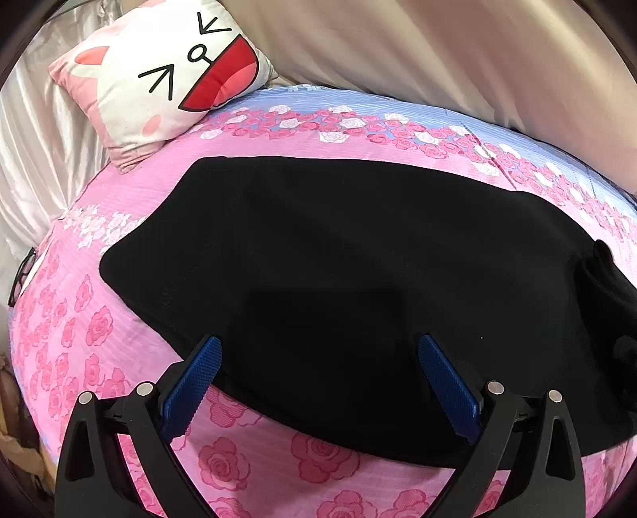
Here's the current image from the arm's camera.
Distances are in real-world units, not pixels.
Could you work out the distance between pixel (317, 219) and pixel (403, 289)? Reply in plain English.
Measured in 3D, the distance from pixel (317, 219) to pixel (403, 289) is 6.9 cm.
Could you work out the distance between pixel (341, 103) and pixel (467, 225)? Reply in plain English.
Measured in 3D, the distance from pixel (341, 103) to pixel (467, 225) is 32.7 cm.
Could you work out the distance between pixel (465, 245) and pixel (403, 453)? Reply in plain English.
Measured in 3D, the distance from pixel (465, 245) to pixel (403, 453) is 13.4 cm.
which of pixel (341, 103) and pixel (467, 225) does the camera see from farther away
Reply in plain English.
Looking at pixel (341, 103) and pixel (467, 225), the one further back is pixel (341, 103).
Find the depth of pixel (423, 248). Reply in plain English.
The camera sees pixel (423, 248) at a depth of 14.6 cm.
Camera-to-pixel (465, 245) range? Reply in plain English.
The estimated depth of pixel (465, 245) from the camera is 14.8 cm.
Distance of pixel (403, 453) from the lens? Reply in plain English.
Measured from the camera, pixel (403, 453) is 8.8 cm away.
